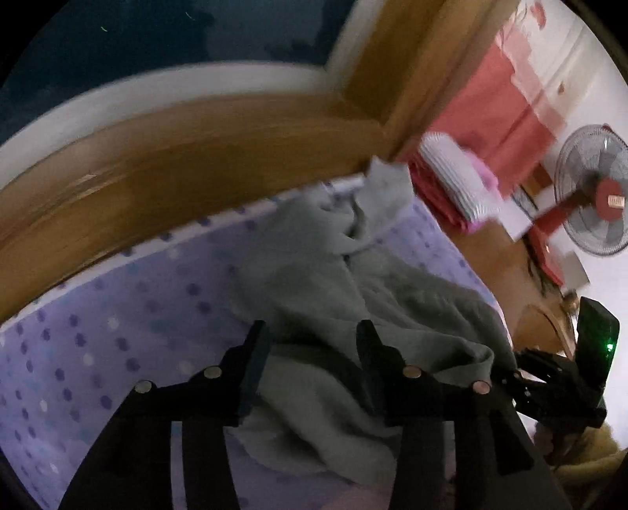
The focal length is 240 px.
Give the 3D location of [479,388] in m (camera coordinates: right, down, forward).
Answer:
(0.053, 0.039, 0.056)

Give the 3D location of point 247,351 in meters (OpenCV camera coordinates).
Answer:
(-0.024, 0.033, 0.084)

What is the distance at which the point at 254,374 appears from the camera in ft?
0.265

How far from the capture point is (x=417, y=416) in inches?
2.08

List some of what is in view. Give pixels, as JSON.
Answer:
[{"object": "purple polka-dot cloth", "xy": [117, 314]}, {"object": "standing fan", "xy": [592, 188]}, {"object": "crumpled grey garment", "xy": [353, 282]}]

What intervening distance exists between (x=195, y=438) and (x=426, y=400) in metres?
0.066

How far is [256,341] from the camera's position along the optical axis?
0.092 m

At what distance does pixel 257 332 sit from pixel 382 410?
2.33 inches

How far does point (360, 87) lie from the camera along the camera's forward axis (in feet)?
1.003

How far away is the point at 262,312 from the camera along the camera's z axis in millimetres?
150

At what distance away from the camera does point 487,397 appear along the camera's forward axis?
5.2cm

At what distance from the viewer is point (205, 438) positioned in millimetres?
47

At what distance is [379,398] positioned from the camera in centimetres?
6.6
